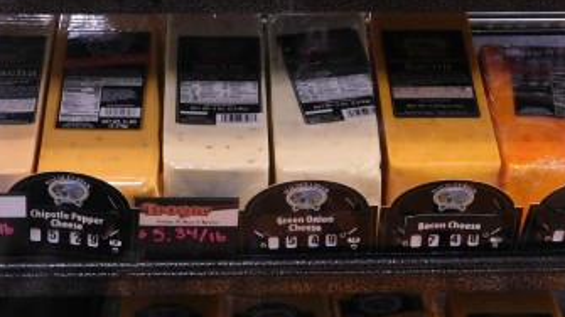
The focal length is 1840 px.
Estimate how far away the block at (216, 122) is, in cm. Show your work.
Edges: (216, 16), (216, 198)
Real size ≈ 17.0 cm
Apparent size = 198 - 16 = 182 px
Depth = focal length × real size / apparent size = 1840 × 17.0 / 182 = 171.9 cm
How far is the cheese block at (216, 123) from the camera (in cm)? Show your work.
Edges: (216, 16), (216, 198)
Real size ≈ 17.1 cm
Apparent size = 198 - 16 = 182 px
Depth = focal length × real size / apparent size = 1840 × 17.1 / 182 = 172.9 cm
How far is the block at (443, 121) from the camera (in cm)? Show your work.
Edges: (374, 15), (391, 203)
Real size ≈ 17.7 cm
Apparent size = √((391 - 374)² + (203 - 15)²) = 189 px
Depth = focal length × real size / apparent size = 1840 × 17.7 / 189 = 172.3 cm
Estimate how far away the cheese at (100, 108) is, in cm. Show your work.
Edges: (133, 16), (131, 201)
Real size ≈ 17.3 cm
Apparent size = √((133 - 131)² + (201 - 16)²) = 185 px
Depth = focal length × real size / apparent size = 1840 × 17.3 / 185 = 172.1 cm
